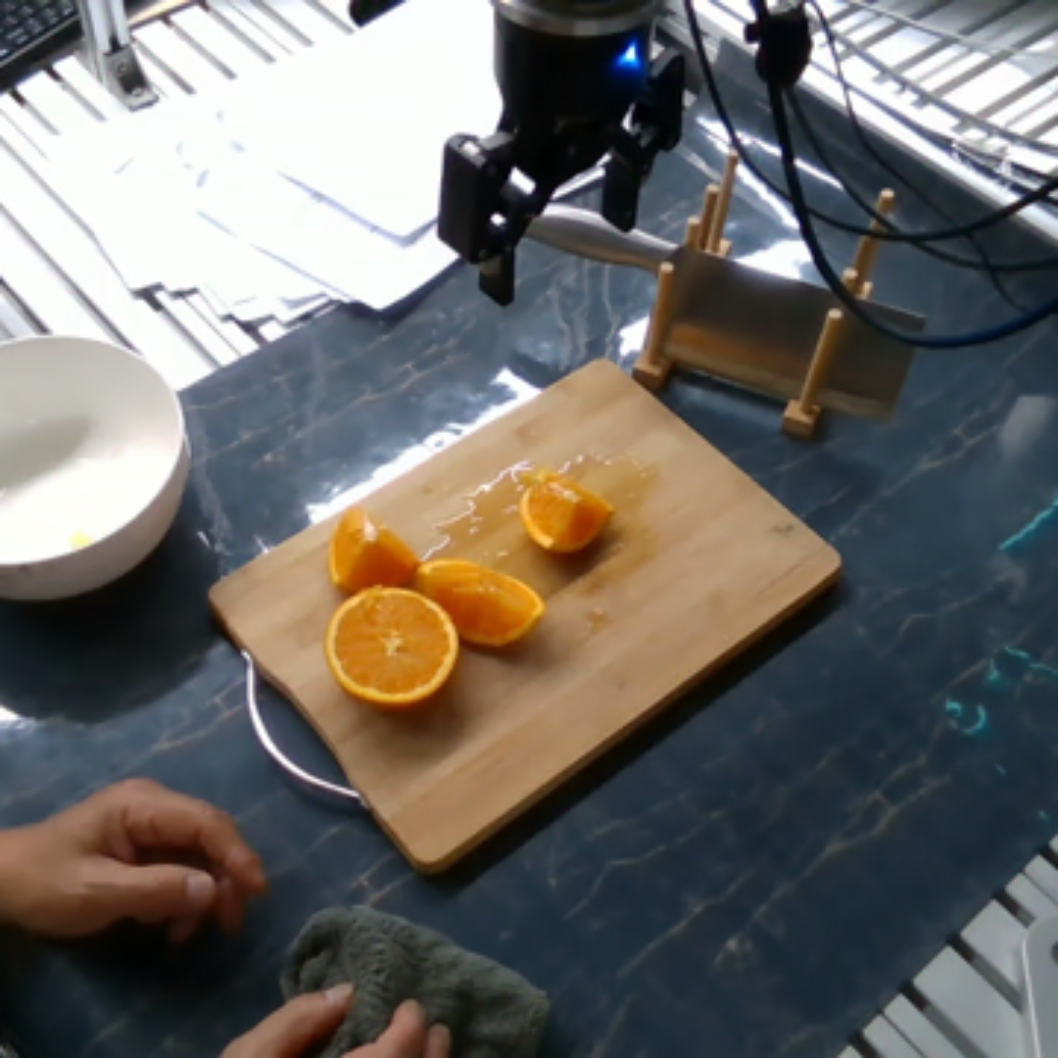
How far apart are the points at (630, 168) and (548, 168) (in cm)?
8.2
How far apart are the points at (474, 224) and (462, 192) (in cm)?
1.6
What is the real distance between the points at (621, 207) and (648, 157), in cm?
3.7
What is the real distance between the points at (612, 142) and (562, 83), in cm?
6.7
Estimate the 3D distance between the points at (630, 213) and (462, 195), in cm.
13.0
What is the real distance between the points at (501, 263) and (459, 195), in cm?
5.4
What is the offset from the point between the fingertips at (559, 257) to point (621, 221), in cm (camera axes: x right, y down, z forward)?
3.5, -2.2, 1.2
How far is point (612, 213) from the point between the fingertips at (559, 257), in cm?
4.4
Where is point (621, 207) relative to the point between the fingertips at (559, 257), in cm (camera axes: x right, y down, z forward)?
3.4, -2.9, 0.6
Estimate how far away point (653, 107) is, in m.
0.718
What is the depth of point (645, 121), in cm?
73.9
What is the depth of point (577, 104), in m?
0.633
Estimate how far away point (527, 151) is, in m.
0.659
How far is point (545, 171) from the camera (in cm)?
67.0
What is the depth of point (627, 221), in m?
0.759
